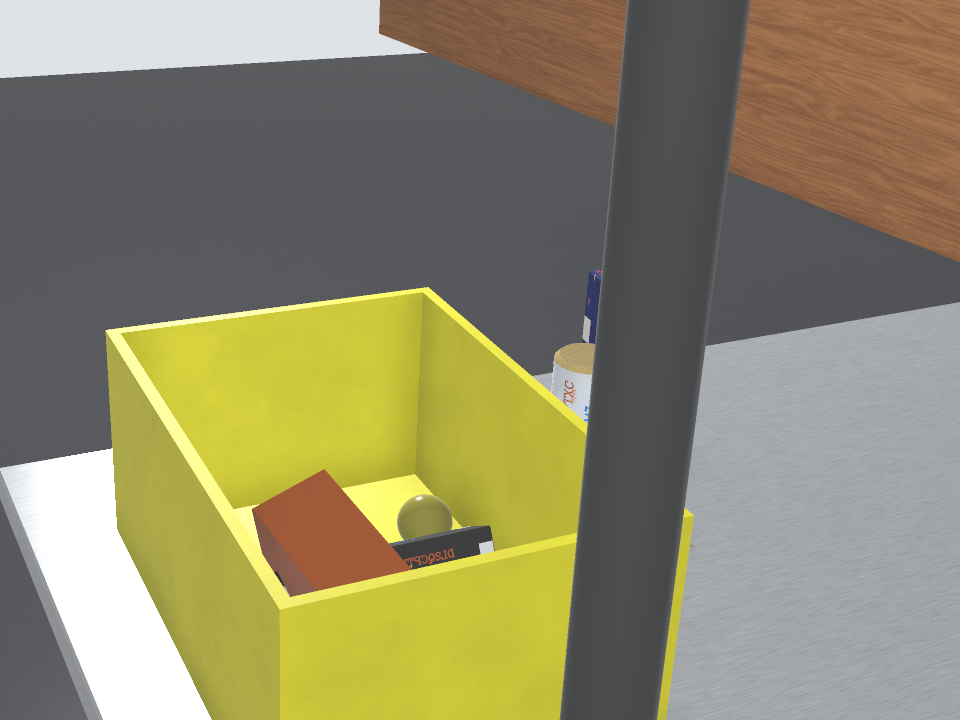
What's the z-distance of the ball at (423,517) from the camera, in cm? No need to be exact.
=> Depth: 110 cm.
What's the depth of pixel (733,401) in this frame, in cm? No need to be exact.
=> I'd estimate 140 cm.
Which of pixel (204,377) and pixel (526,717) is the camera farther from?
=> Pixel (204,377) is further away.
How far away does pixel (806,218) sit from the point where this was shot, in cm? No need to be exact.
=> Pixel (806,218) sits about 435 cm away.
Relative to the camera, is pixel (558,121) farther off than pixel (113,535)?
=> yep
